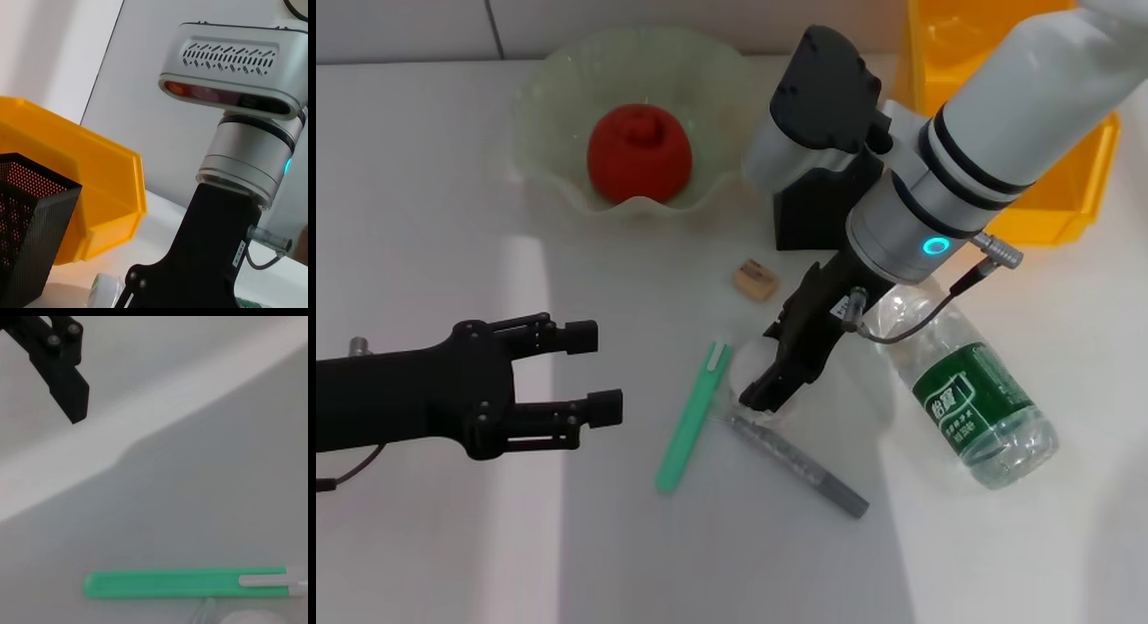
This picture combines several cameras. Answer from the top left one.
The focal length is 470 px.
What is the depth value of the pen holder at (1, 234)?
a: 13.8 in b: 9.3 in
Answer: a
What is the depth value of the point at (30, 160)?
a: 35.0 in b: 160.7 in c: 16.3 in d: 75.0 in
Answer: c
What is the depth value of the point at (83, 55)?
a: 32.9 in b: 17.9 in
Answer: a
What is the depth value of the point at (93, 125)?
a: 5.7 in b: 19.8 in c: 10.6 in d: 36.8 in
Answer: d
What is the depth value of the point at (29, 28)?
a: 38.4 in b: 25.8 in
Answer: b
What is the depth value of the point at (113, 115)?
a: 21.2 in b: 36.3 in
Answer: b
